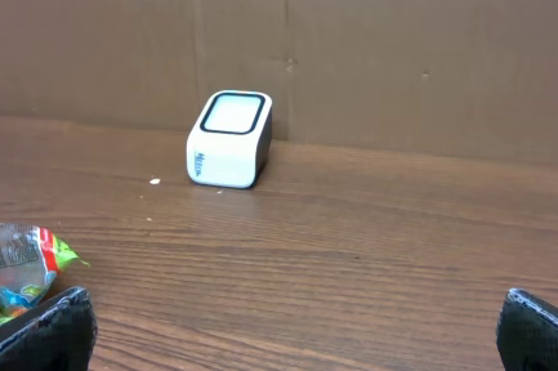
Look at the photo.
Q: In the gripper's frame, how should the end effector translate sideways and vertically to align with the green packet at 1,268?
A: 0.218 metres to the left / 0.131 metres down
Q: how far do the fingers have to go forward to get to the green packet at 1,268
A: 0.172 metres
